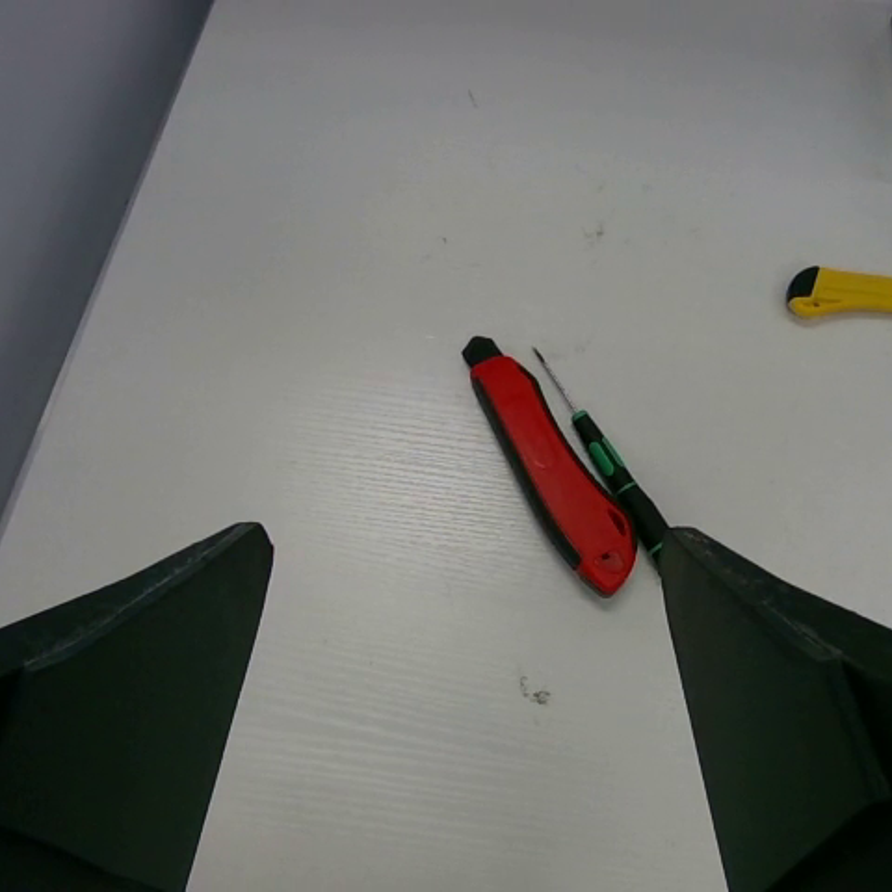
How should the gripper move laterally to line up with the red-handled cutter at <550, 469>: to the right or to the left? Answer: right
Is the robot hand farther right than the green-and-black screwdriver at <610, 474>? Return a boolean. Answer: false
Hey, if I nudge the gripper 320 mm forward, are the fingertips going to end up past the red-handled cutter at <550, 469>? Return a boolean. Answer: true
